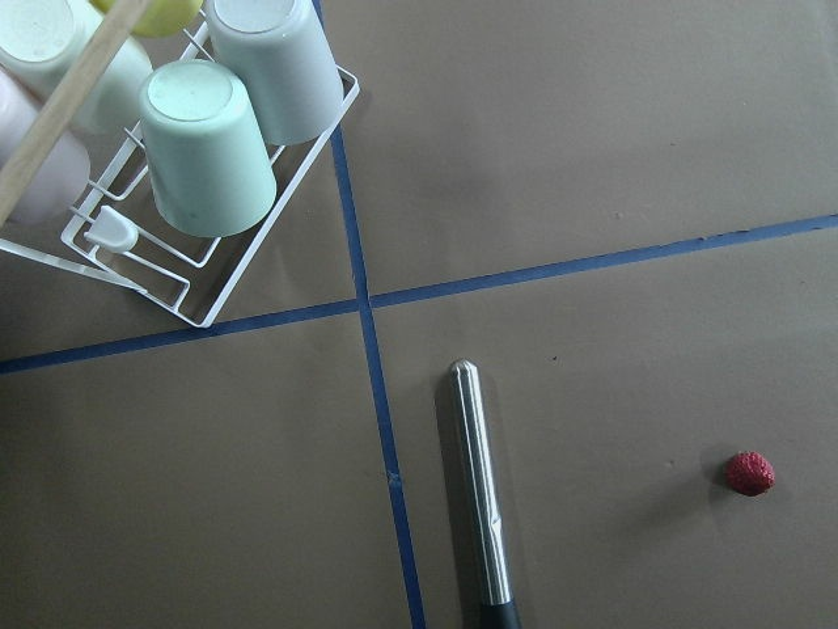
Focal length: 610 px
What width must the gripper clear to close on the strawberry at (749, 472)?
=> 3.1 cm
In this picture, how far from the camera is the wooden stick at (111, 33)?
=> 32.5 cm
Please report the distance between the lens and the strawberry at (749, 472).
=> 42.5 cm
